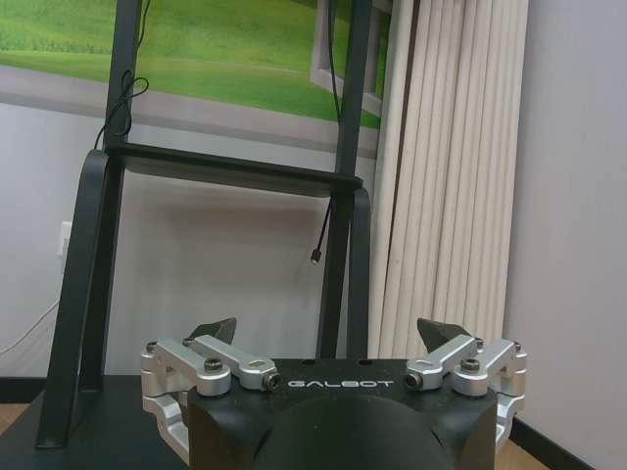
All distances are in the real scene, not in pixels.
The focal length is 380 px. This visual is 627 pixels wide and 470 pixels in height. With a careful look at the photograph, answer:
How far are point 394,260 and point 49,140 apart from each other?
0.873 meters

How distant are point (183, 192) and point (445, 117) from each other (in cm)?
68.9

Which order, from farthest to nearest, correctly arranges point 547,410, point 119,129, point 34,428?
1. point 547,410
2. point 119,129
3. point 34,428

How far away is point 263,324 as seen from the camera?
40.48 inches

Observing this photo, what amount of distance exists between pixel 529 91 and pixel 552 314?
0.593 m

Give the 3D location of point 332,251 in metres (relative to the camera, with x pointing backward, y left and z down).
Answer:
(-0.943, -0.058, 0.030)

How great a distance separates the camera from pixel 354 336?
775 millimetres

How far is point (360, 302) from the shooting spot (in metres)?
0.788

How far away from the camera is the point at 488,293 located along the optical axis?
1003mm

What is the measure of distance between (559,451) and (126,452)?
0.899 meters

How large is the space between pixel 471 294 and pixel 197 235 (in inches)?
28.56

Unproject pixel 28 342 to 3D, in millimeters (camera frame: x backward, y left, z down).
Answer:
(-900, 665, 246)

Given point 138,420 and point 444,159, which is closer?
point 138,420

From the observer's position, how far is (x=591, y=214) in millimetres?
833

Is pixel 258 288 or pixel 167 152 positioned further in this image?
pixel 258 288

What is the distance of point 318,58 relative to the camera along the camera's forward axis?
1029mm

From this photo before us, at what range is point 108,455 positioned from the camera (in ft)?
2.004

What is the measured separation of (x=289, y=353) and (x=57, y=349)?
1.850ft

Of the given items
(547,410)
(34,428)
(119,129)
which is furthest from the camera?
(547,410)

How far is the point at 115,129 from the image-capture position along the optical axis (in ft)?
2.581

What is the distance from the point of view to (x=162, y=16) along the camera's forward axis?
36.79 inches

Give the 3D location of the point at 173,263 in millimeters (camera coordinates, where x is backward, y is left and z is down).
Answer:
(-968, 342, 64)

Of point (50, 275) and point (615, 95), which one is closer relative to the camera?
point (615, 95)
